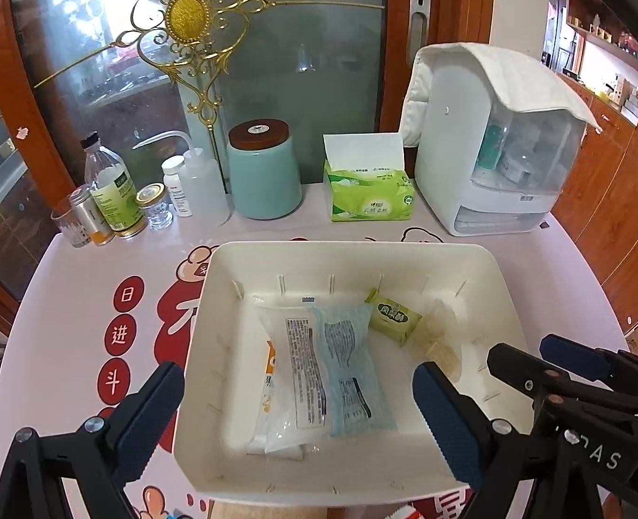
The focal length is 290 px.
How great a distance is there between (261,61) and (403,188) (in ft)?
0.948

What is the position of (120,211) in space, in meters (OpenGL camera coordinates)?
(-0.313, 0.083, -0.377)

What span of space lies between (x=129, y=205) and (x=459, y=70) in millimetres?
513

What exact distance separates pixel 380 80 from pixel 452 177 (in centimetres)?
20.8

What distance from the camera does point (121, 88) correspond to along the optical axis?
1.040 ft

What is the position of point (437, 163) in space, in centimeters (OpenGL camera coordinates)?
(17.9, 14.6, -39.1)

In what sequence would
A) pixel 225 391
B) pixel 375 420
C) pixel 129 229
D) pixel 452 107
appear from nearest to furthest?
pixel 375 420 → pixel 225 391 → pixel 452 107 → pixel 129 229

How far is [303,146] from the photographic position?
1.613 ft

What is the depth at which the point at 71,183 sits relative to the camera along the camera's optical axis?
0.389 metres

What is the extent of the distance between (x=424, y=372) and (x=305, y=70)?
44.8 centimetres

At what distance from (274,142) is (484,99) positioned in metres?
0.270

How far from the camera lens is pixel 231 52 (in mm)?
334

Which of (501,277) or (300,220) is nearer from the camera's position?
(501,277)

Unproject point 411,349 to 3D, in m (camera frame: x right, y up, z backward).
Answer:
(0.106, -0.099, -0.303)

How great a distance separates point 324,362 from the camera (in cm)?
24.5

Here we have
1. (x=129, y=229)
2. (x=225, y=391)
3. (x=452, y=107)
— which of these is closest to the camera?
(x=225, y=391)

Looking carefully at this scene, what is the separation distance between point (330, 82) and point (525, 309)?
0.456 metres

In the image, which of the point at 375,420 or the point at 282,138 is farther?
the point at 282,138

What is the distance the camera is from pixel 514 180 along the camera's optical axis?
1.122 feet

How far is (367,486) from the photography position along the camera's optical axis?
0.682 feet

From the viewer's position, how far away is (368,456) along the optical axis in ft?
0.750

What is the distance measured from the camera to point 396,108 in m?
0.433

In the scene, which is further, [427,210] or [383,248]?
[427,210]
